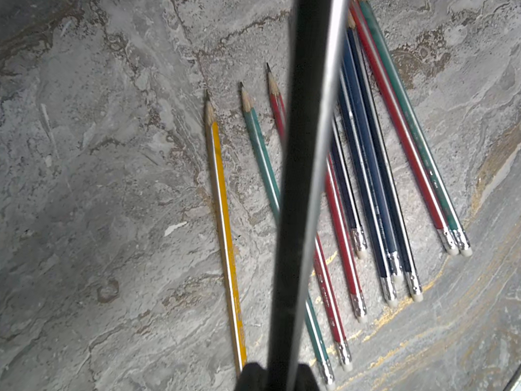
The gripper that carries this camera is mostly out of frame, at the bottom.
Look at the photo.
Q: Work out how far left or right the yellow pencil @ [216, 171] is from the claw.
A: 0.038 meters to the left
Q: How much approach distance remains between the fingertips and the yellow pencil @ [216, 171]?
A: about 0.122 meters
